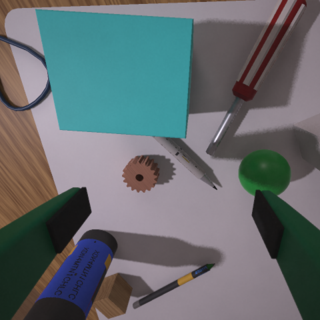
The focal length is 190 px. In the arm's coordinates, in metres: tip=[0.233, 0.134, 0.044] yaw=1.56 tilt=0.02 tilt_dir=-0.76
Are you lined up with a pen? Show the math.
Pen: at (184, 159)
Going straight down, the gripper lands at: (178, 155)
Offset right in the image: about 0.005 m
Offset up in the image: about -0.004 m
Image right, in the arm's axes = (cos(yaw), sin(yaw)) = (cos(1.56), sin(1.56)) = (0.011, 1.000)
Image up, in the arm's axes = (-sin(yaw), cos(yaw)) = (-1.000, 0.011)
Move = offset right * image right + offset up * image up = 0.005 * (0.011, 1.000) + (-0.004) * (-1.000, 0.011) = (0.004, 0.005) m
Target = tip + move = (0.233, 0.134) + (0.004, 0.005) = (0.237, 0.139) m
Length of the move = sqrt(0.004^2 + 0.005^2) = 0.006 m
Lined up (within 0.02 m)? 0.006 < 0.02, so yes
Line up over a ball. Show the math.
Ball: at (265, 172)
Going straight down, the gripper lands at: (178, 155)
Offset right in the image: about 0.068 m
Offset up in the image: about -0.001 m
Image right, in the arm's axes = (cos(yaw), sin(yaw)) = (cos(1.56), sin(1.56)) = (0.011, 1.000)
Image up, in the arm's axes = (-sin(yaw), cos(yaw)) = (-1.000, 0.011)
Move = offset right * image right + offset up * image up = 0.068 * (0.011, 1.000) + (-0.001) * (-1.000, 0.011) = (0.002, 0.068) m
Target = tip + move = (0.233, 0.134) + (0.002, 0.068) = (0.235, 0.202) m
Length of the move = sqrt(0.002^2 + 0.068^2) = 0.068 m
Already lined up (within 0.02 m)? 0.068 >= 0.02, so no
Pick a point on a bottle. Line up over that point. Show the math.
Bottle: at (76, 279)
Going straight down, the gripper lands at: (178, 155)
Offset right in the image: about -0.091 m
Offset up in the image: about -0.102 m
Image right, in the arm's axes = (cos(yaw), sin(yaw)) = (cos(1.56), sin(1.56)) = (0.011, 1.000)
Image up, in the arm's axes = (-sin(yaw), cos(yaw)) = (-1.000, 0.011)
Move = offset right * image right + offset up * image up = -0.091 * (0.011, 1.000) + (-0.102) * (-1.000, 0.011) = (0.101, -0.092) m
Target = tip + move = (0.233, 0.134) + (0.101, -0.092) = (0.334, 0.042) m
Length of the move = sqrt(0.101^2 + (-0.092)^2) = 0.137 m
Already lined up (within 0.02 m)? 0.137 >= 0.02, so no
